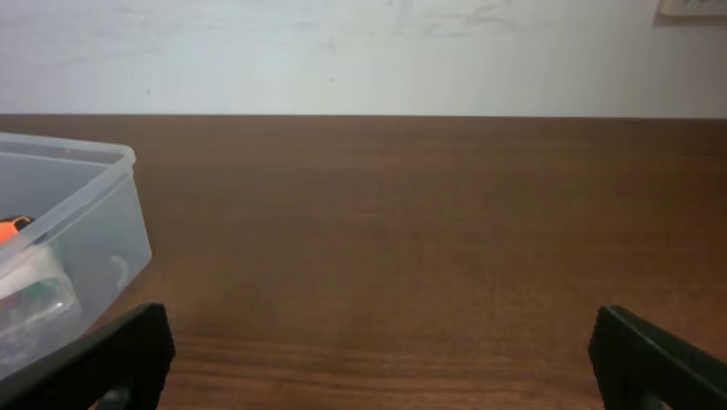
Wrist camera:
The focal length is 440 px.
Measured sideways from the fingers, the position of the container at (33, 290) is 20.3 cm to the left.
Projected onto the approach axis, the distance from the fingertips to the container at (33, 290) comes to 12.9 cm.
